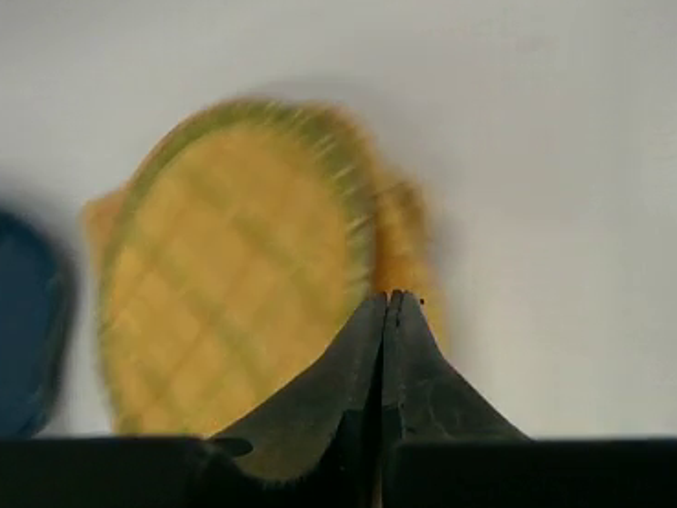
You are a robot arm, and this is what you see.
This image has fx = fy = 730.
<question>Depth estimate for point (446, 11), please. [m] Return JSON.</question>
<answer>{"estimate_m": 0.379}</answer>
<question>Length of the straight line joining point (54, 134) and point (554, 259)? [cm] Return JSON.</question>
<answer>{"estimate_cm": 37.0}</answer>
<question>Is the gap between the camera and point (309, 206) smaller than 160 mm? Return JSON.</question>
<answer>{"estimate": false}</answer>
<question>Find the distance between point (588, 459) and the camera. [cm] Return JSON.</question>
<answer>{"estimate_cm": 3.2}</answer>
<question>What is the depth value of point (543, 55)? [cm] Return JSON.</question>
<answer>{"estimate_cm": 34.8}</answer>
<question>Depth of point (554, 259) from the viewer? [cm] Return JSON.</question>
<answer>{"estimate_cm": 33.4}</answer>
